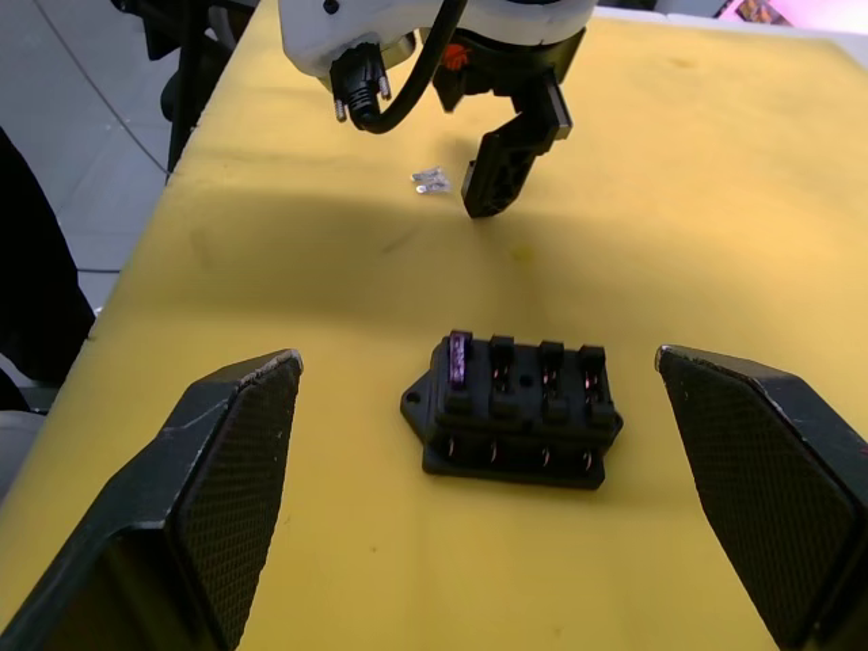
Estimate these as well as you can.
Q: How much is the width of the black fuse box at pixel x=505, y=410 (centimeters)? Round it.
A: 5 cm.
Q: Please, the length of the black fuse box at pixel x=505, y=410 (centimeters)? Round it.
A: 8 cm.
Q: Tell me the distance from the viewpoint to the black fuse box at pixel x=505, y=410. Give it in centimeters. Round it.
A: 17 cm.
